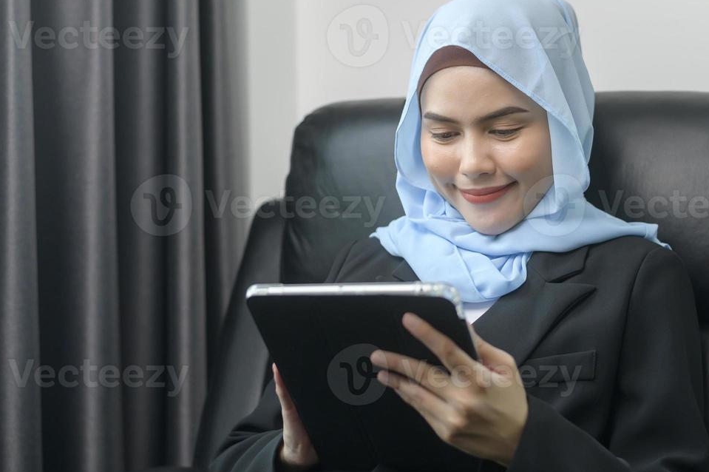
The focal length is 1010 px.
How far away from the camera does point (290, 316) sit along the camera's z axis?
1095 millimetres

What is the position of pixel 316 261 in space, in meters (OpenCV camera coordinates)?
(-0.06, 0.04, 1.71)

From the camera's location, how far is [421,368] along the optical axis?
41.3 inches

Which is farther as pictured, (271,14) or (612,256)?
(271,14)

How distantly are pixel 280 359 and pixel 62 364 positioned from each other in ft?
2.95

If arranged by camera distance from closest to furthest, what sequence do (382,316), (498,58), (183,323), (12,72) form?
(382,316), (498,58), (12,72), (183,323)

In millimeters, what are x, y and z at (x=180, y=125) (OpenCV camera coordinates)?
(-360, -229, 2107)

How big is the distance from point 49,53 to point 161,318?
595 mm

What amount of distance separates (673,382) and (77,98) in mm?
1221

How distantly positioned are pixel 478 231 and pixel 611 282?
21 cm

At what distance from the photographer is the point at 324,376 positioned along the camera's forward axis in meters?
1.14

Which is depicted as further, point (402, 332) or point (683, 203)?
point (683, 203)

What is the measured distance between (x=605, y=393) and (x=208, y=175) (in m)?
1.26

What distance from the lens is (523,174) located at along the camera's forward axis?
4.46 ft

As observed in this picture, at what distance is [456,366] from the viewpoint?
1017mm

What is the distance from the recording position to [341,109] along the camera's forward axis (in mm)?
1771

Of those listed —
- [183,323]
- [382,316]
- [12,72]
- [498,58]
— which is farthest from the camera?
[183,323]

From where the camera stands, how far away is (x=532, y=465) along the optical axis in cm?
105

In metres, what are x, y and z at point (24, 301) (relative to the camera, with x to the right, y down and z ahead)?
(-0.57, 0.11, 1.76)

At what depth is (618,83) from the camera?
1942 millimetres

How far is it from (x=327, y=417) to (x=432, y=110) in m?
0.45

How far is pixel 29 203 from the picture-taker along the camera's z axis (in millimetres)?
1775

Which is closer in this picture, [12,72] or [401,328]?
[401,328]
